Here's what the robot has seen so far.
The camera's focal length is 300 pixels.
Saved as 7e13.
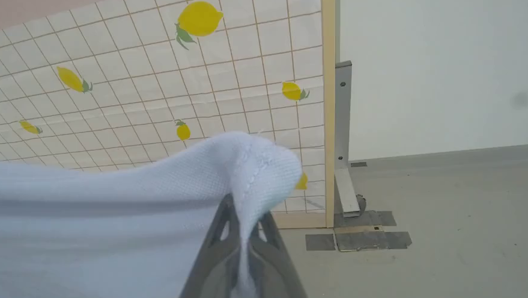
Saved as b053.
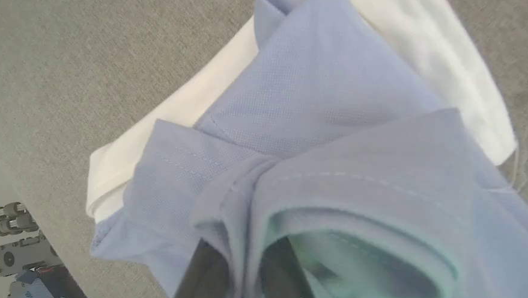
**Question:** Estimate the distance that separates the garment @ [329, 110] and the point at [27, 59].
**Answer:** approx 21.3 centimeters

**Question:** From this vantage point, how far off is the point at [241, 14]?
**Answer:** Maybe 16.2 centimeters.

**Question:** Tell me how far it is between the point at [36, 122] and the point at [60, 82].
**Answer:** That's roughly 3.7 centimeters.

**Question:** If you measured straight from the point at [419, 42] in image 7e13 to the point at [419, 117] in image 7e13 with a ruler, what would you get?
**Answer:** Straight line: 19.6 centimeters.

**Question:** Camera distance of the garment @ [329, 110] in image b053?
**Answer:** Depth: 14.0 centimeters.

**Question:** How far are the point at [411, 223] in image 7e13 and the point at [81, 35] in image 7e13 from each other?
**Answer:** Just about 83.6 centimeters.

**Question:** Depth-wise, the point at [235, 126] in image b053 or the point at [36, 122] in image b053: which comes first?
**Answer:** The point at [235, 126] in image b053 is closer.

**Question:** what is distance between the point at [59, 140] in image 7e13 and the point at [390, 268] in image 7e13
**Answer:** My estimate is 82.6 centimeters.

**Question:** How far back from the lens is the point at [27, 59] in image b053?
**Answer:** About 19.9 centimeters from the camera.

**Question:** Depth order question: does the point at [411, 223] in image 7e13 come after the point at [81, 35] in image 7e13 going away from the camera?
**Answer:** yes

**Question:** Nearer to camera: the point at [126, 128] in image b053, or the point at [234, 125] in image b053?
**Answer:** Pretty sure it's the point at [234, 125] in image b053.

